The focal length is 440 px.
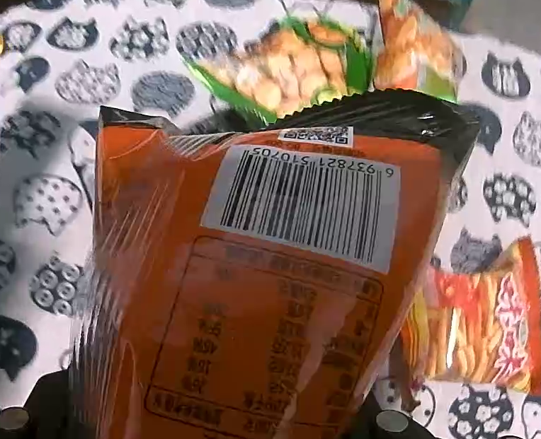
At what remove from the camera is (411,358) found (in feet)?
0.586

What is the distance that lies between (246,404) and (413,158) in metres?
0.055

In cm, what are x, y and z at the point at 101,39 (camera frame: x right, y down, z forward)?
(-11.6, -12.9, 27.5)

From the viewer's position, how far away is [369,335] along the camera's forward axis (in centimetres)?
7.2

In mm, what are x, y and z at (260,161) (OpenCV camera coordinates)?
(-2, -11, 80)

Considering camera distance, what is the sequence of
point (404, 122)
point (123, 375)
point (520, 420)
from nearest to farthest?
point (123, 375), point (404, 122), point (520, 420)

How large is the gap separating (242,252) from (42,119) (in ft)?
0.764

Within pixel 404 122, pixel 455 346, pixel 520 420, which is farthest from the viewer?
pixel 520 420

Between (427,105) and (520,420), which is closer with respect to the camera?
(427,105)

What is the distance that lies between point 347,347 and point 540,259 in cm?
23.0

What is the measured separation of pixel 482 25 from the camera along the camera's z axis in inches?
33.67

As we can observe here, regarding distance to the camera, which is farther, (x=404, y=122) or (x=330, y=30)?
(x=330, y=30)

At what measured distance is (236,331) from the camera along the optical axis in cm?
6.9

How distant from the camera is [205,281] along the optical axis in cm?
7.1

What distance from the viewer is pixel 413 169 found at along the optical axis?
0.264 feet

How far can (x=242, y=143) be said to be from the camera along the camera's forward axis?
83 mm

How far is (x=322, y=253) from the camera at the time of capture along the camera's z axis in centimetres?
7.3

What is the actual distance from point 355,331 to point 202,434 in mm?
31

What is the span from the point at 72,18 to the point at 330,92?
21.5 centimetres

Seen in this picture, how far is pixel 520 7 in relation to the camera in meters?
0.903

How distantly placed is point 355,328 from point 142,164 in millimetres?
55

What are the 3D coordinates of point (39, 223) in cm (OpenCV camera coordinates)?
(-13.0, 0.2, 22.4)

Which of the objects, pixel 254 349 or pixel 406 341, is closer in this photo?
pixel 254 349
